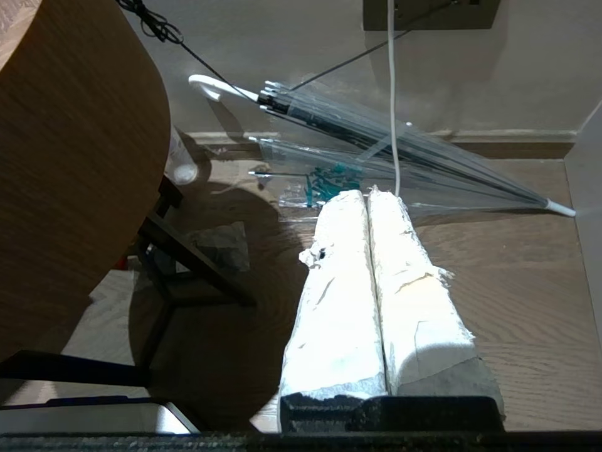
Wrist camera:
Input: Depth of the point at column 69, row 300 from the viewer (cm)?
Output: The depth is 31.5 cm.
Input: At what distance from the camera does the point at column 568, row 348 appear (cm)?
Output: 67.0 cm, roughly.
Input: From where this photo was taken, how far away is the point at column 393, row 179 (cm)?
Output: Depth: 72.5 cm.
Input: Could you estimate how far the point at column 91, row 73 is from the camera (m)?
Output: It's 0.269 m away.
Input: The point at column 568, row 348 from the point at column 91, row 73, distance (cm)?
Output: I get 79.2 cm.
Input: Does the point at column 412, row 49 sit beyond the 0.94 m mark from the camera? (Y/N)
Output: N
